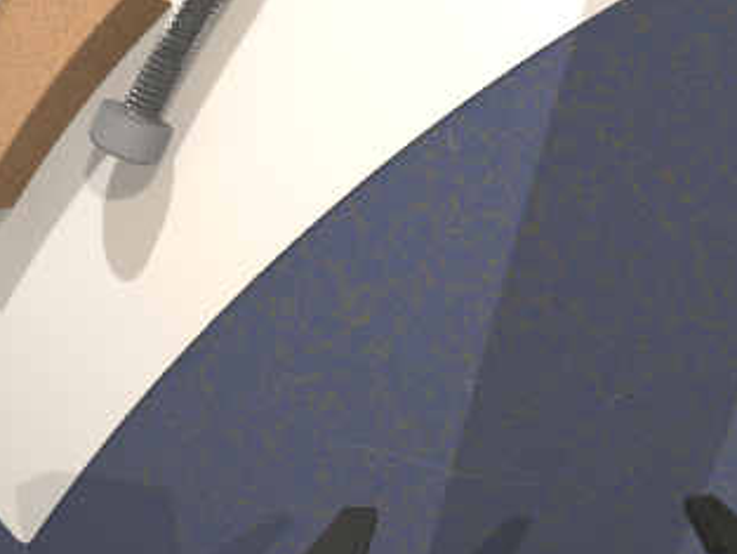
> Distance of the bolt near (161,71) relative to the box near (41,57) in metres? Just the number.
0.054
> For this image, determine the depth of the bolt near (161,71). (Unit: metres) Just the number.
0.175
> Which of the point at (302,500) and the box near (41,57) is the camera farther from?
point at (302,500)
